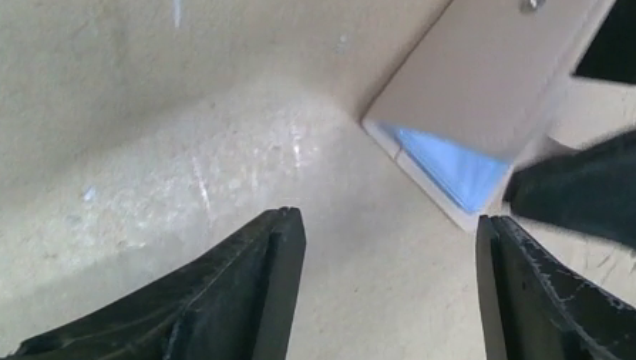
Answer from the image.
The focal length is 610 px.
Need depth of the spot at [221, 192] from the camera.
203 mm.
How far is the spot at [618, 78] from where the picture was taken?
193 mm.
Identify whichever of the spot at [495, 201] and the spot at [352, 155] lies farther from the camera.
The spot at [495, 201].
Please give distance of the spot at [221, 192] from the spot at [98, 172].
37 mm.
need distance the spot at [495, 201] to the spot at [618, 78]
87 mm.
